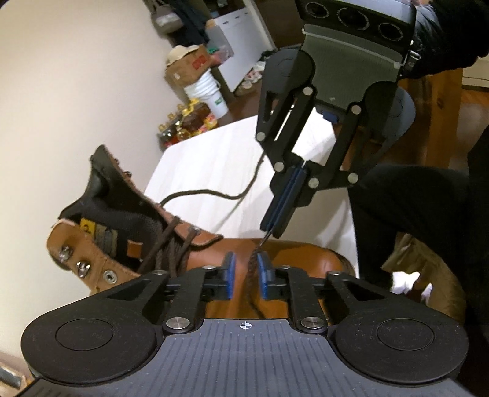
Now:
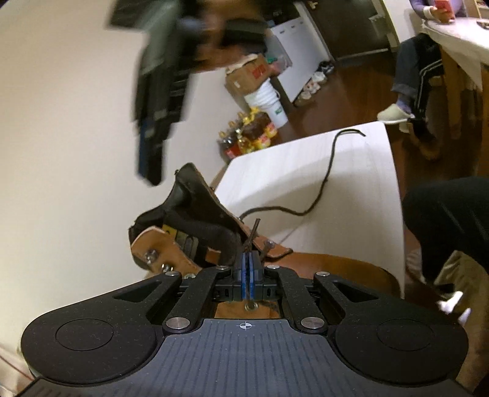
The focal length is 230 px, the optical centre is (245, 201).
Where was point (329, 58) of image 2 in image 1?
[272, 48]
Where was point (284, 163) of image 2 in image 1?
[218, 148]
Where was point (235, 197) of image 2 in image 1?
[168, 185]
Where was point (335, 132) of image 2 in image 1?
hidden
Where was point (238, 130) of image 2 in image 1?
[178, 123]
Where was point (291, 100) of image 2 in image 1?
[231, 90]
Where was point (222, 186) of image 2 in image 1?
[156, 175]
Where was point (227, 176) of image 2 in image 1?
[161, 165]
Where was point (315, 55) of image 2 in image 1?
[258, 45]
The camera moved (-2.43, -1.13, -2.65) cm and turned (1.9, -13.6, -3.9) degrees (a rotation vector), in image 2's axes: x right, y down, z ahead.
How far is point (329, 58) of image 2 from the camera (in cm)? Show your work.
In image 1: (272, 48)
Lens distortion: too large to triangulate
Depth by eye ≈ 283.9 cm
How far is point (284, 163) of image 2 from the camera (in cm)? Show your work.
In image 1: (218, 148)
Lens distortion: small
Corrected for the turn = (218, 148) rotated by (-1.9, 13.6, 3.9) degrees = (276, 156)
Shift in x = 276 - 284 = -8 px, too small to triangulate
Depth by eye ≈ 48.3 cm
